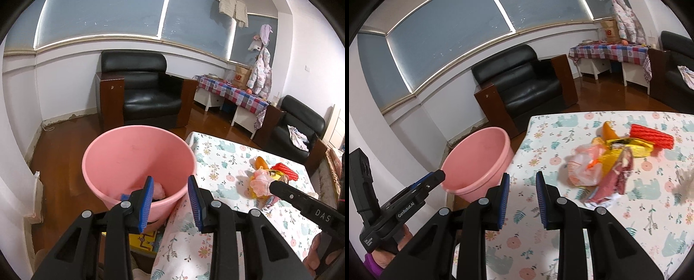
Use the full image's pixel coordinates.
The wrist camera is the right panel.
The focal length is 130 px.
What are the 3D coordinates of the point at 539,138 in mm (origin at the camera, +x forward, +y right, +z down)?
(317, 40, -10)

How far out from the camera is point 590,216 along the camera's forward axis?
0.218ft

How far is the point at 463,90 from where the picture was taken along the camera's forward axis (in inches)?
60.09

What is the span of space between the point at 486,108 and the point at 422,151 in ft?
2.846

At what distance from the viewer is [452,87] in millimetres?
1458

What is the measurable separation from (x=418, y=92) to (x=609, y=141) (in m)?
1.972

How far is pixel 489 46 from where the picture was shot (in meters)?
1.293

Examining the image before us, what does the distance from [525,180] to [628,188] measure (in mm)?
182

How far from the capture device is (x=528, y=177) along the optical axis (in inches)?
9.65

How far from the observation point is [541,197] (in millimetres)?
88

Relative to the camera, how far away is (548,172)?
236 millimetres

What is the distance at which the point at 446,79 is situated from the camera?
134.4cm

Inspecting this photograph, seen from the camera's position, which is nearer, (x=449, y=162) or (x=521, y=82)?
(x=449, y=162)

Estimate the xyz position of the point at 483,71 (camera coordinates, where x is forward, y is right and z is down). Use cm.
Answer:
(132.3, -44.4, -80.8)

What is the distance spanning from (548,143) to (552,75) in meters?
1.040

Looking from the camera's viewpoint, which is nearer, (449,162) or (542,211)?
(542,211)

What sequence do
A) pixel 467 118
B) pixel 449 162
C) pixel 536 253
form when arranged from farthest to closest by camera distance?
pixel 467 118 > pixel 449 162 > pixel 536 253
